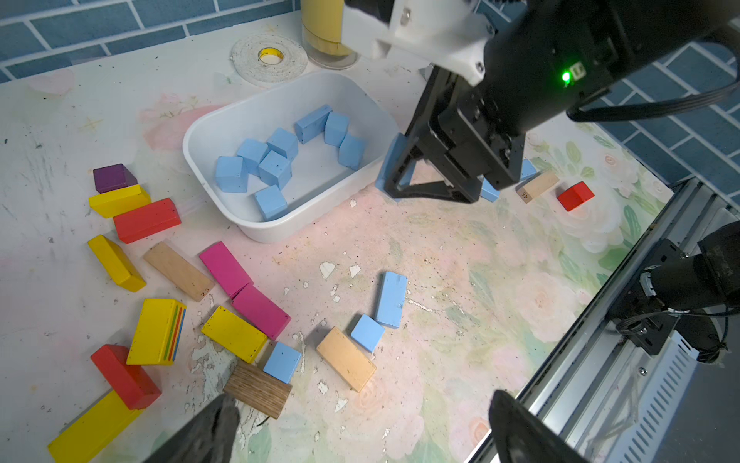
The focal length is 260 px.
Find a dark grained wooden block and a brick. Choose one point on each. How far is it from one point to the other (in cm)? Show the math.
Dark grained wooden block: at (253, 386), depth ≈ 25.1 cm
Brick: at (127, 378), depth ≈ 22.9 cm
Gap in the image plane ≈ 10.5 cm
Depth gap = 25.1 - 22.9 = 2.2 cm
Straight-line distance = √(gap in the image plane² + depth gap²) = √(10.5² + 2.2²) = 10.7 cm
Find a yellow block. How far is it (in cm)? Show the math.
Pixel: (91, 433)
Edge pixels: (82, 415), (107, 444)
Size in the image = √((107 - 82)² + (444 - 415)²) = 38 px
Actual size ≈ 3.3 cm
Depth = focal length · actual size / size in the image = 260 · 3.3 / 38 = 22.6 cm
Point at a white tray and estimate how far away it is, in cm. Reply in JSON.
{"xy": [327, 85], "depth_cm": 35.7}
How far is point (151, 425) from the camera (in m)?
0.239
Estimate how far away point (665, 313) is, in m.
0.358
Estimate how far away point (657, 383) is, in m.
0.342
